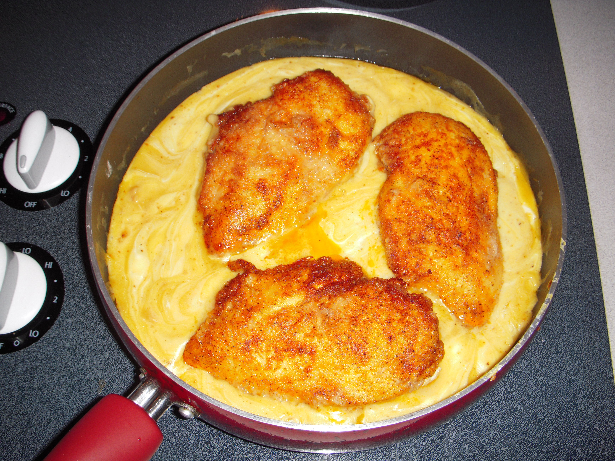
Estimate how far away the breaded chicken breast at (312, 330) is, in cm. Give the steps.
Edge pixels: (212, 310), (443, 356)
Actual size ≈ 14.8 cm
Size in the image = √((443 - 212)² + (356 - 310)²) = 236 px
Focal length ≈ 670 px
Distance from the camera = focal length × actual size / size in the image = 670 × 14.8 / 236 = 42.0 cm
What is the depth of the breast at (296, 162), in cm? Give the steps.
Edge pixels: (198, 208), (372, 115)
Actual size ≈ 14.2 cm
Size in the image = √((372 - 198)² + (208 - 115)²) = 197 px
Distance from the camera = focal length × actual size / size in the image = 670 × 14.2 / 197 = 48.3 cm
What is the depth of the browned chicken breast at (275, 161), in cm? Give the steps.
Edge pixels: (197, 203), (370, 111)
Actual size ≈ 14.1 cm
Size in the image = √((370 - 197)² + (203 - 111)²) = 196 px
Distance from the camera = focal length × actual size / size in the image = 670 × 14.1 / 196 = 48.2 cm
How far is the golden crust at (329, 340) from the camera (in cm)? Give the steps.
Edge pixels: (211, 311), (442, 358)
Actual size ≈ 14.9 cm
Size in the image = √((442 - 211)² + (358 - 311)²) = 236 px
Distance from the camera = focal length × actual size / size in the image = 670 × 14.9 / 236 = 42.3 cm
